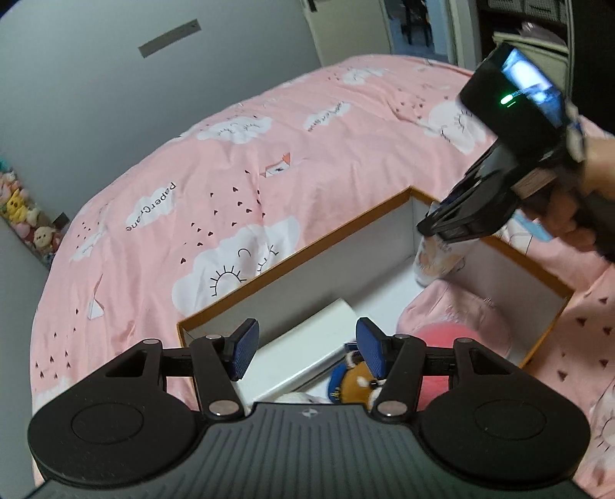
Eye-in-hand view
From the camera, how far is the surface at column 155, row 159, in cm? 73.7 cm.
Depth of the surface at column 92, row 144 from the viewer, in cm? 139.4 cm.
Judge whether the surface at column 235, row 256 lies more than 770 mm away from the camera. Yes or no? No.
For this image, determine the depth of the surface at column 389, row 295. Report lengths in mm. 341 mm.
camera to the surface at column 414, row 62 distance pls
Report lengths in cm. 85.7 cm.
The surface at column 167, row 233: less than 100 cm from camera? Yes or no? Yes.
